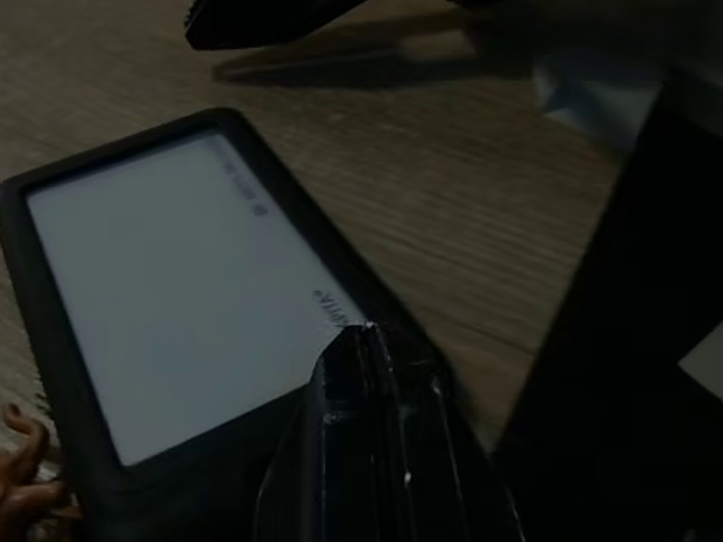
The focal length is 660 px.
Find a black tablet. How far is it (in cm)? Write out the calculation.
Pixel: (186, 284)
Edge pixels: (47, 392), (375, 276)
Apparent size = √((375 − 47)² + (392 − 276)²) = 348 px
Physical size ≈ 7.0 cm
Depth = focal length × physical size / apparent size = 660 × 7.0 / 348 = 13.3 cm
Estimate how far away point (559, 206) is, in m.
0.156
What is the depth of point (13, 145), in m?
0.182
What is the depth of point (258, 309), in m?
0.136
